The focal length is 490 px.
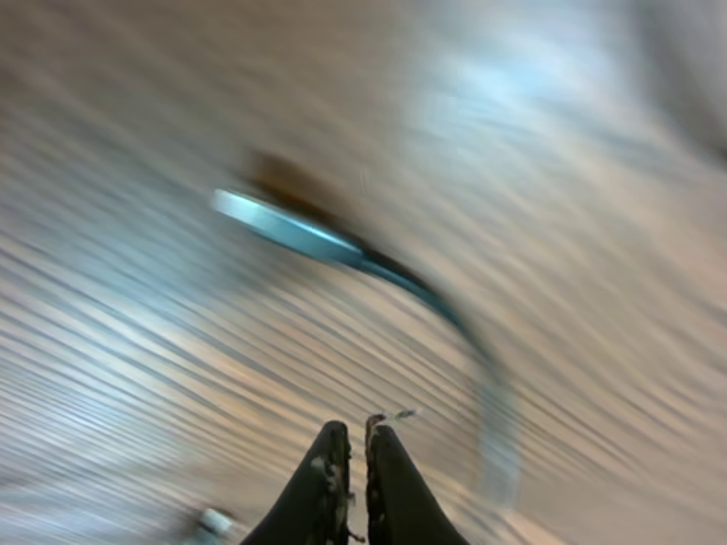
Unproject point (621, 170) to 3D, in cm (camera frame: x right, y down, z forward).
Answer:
(6.3, -2.5, 12.0)

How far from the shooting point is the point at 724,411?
17.3 centimetres

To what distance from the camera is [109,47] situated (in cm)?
10.0

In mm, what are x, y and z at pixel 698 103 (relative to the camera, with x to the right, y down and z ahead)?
(77, -39, 113)

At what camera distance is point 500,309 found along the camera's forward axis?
0.468ft

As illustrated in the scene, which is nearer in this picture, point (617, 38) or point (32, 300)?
point (617, 38)

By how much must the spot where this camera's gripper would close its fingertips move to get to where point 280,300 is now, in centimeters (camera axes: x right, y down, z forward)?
(-2.2, -2.6, 4.2)

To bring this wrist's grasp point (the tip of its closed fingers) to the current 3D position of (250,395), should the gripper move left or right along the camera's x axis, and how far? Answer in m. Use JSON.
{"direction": "left", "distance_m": 0.035}

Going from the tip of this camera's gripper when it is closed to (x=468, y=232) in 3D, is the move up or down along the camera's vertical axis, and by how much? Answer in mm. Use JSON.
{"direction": "up", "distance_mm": 44}

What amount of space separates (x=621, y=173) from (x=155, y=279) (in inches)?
4.82

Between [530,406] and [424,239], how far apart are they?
7.8 cm

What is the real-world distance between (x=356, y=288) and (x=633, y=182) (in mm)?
76

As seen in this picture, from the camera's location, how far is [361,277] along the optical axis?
134 millimetres

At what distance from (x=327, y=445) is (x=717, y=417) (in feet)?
0.540

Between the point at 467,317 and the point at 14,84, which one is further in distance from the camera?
the point at 467,317

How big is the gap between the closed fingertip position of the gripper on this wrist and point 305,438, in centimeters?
8.0

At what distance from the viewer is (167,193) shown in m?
0.118

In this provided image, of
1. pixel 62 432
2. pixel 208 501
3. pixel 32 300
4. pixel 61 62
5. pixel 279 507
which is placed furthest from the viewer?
pixel 208 501

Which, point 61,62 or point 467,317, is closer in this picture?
point 61,62

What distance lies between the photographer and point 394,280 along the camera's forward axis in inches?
5.32

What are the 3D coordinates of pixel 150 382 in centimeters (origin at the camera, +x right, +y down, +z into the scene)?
(-6.6, 3.4, 15.1)

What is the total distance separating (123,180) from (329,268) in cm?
5.4

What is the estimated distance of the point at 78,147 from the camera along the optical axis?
0.363ft

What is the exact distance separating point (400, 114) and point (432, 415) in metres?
0.102

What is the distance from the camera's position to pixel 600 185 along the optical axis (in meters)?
0.123

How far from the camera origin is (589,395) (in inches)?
6.51

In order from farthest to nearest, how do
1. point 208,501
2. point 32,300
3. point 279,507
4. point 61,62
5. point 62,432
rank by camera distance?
1. point 208,501
2. point 62,432
3. point 32,300
4. point 61,62
5. point 279,507
